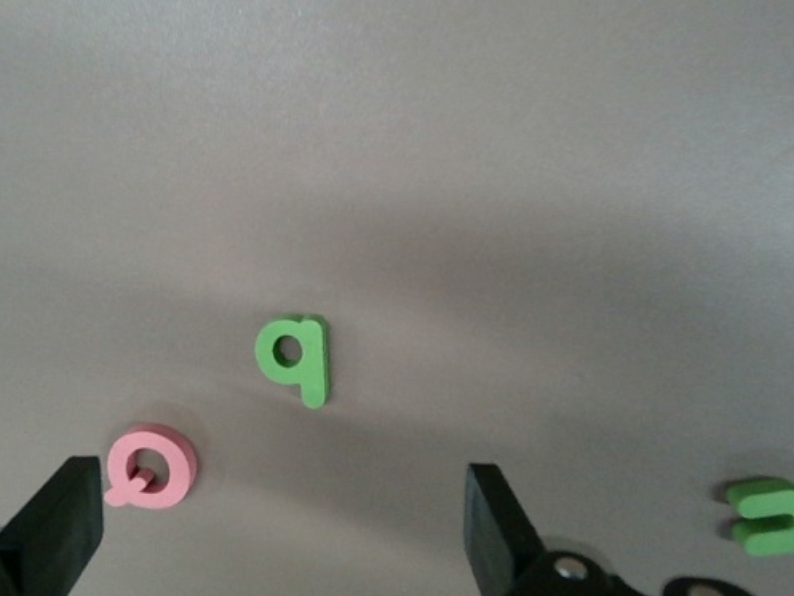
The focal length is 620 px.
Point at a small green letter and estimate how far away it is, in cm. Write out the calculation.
Location: (309, 371)
Edges: (258, 362), (326, 362)
Span in the image = 326 - 258 = 68 px
Real span: about 2.5 cm
Depth = focal length * real span / span in the image = 620 * 2.5 / 68 = 22.8 cm
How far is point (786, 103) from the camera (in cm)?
19.1
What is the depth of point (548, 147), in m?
0.202
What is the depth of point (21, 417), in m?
0.244
